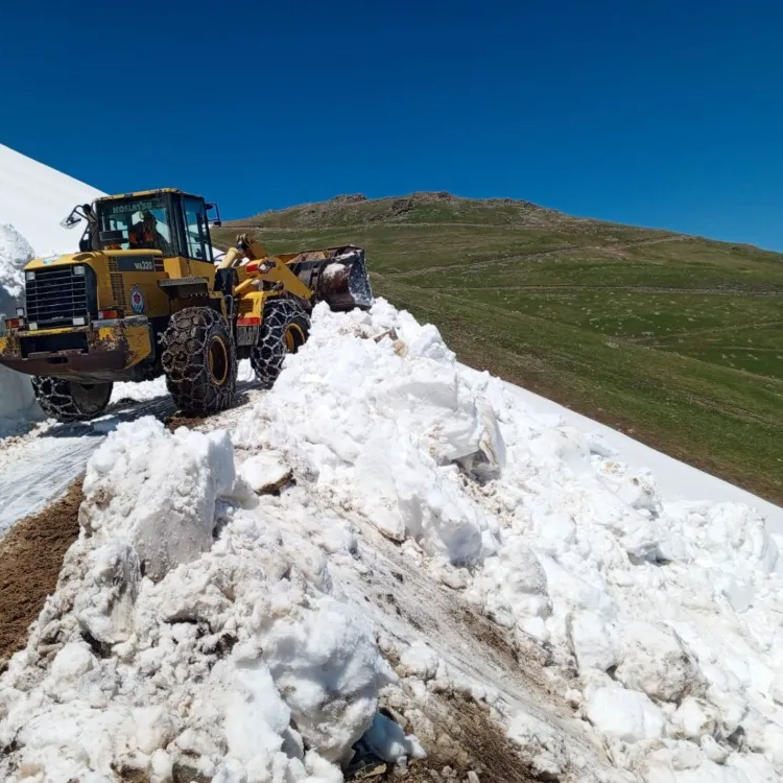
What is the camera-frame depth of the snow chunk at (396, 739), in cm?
375.4
